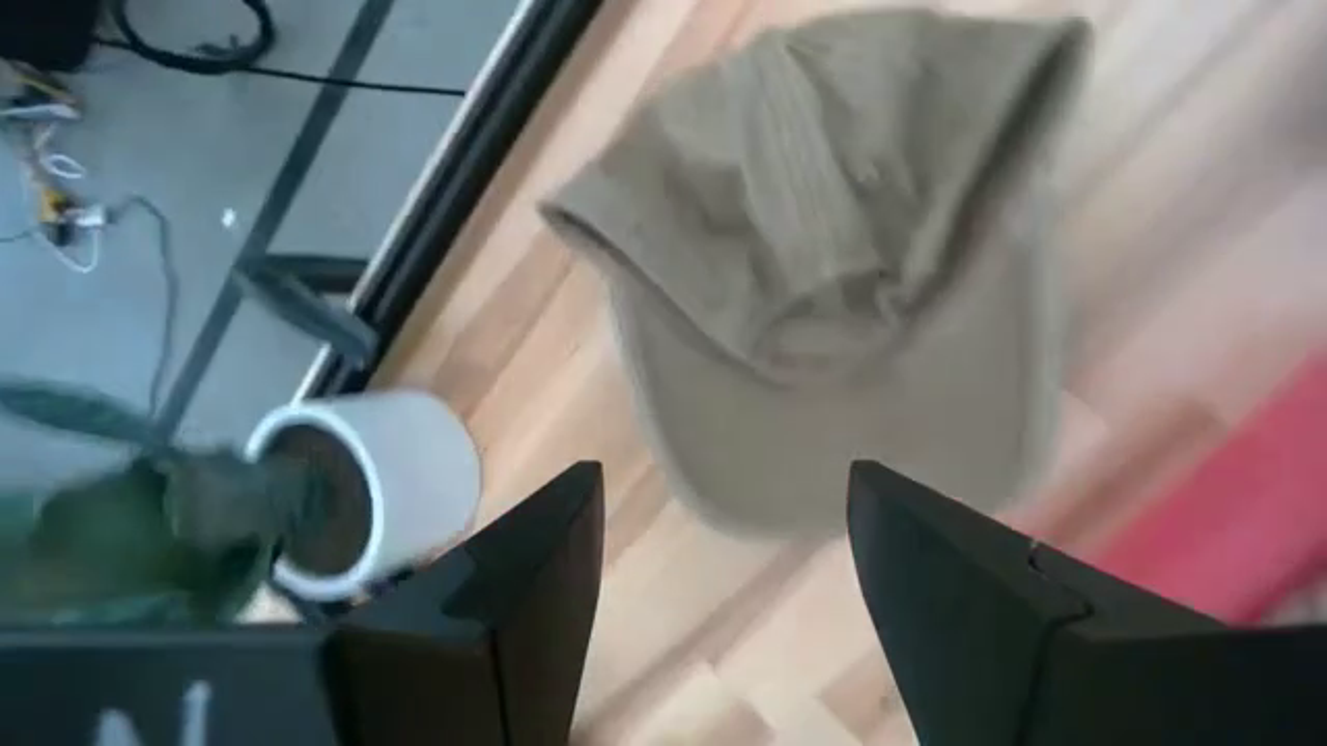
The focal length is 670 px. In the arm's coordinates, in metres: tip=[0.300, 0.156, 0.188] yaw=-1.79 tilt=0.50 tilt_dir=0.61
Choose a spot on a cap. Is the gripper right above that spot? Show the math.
Cap: pixel (851, 272)
Spot straight below the gripper: (862, 416)
Error right in the image ≈ -0.003 m
Error up in the image ≈ 0.060 m
Image right, in the arm's axes = (cos(yaw), sin(yaw)) = (cos(-1.79), sin(-1.79)) = (-0.217, -0.976)
Image up, in the arm's axes = (-sin(yaw), cos(yaw)) = (0.976, -0.217)
Move = error right × image right + error up × image up = -0.003 × (-0.217, -0.976) + 0.060 × (0.976, -0.217) = (0.059, -0.010) m
Target = tip + move = (0.300, 0.156) + (0.059, -0.010) = (0.359, 0.146) m
Length of the move = √(0.059² + (-0.010)²) = 0.060 m
Lined up (within 0.02 m)? 0.060 ≥ 0.02, so no
